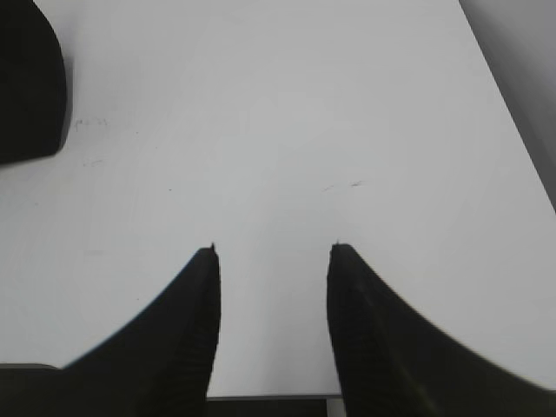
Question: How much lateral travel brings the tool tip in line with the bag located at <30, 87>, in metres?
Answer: left 0.201 metres

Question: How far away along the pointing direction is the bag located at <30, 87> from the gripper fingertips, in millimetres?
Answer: 273 millimetres

